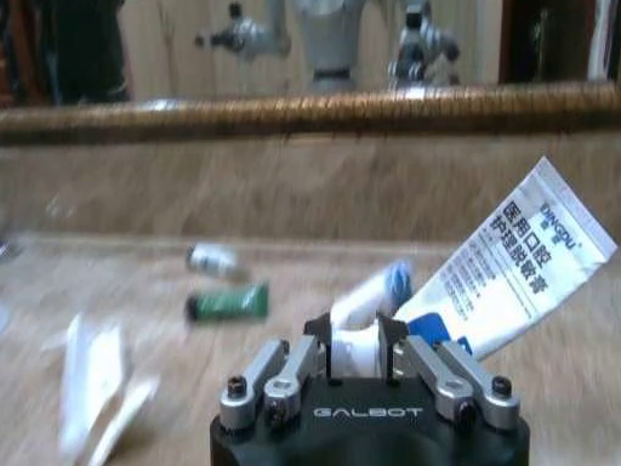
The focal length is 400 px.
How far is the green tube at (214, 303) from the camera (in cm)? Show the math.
True span ≈ 9.8 cm
Opposite edges: (186, 305), (268, 300)
Span in pixels = √((268 − 186)² + (305 − 300)²) = 82 px
Distance from the camera = focal length × true span / span in pixels = 400 × 9.8 / 82 = 47.8 cm
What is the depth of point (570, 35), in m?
1.257
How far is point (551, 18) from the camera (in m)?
1.414
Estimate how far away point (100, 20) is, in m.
1.571
